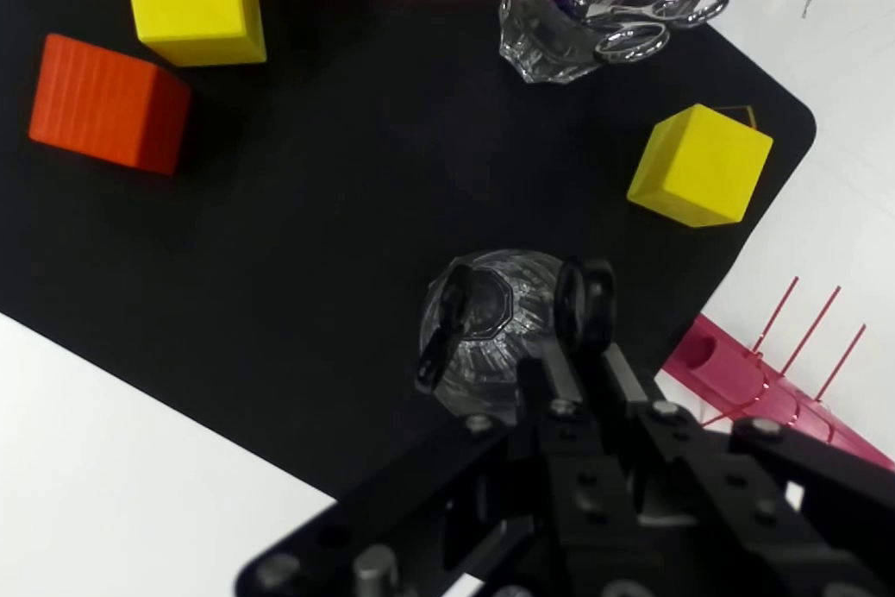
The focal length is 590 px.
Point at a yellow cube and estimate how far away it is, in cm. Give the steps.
Position in the image: (704, 158)
Edges: (647, 145), (754, 190)
Apparent size = sqrt((754 - 647)^2 + (190 - 145)^2) = 116 px
Actual size ≈ 6.5 cm
Distance = focal length * actual size / apparent size = 590 * 6.5 / 116 = 33.1 cm
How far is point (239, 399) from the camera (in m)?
0.36
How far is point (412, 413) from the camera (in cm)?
37.2
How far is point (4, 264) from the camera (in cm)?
33.1
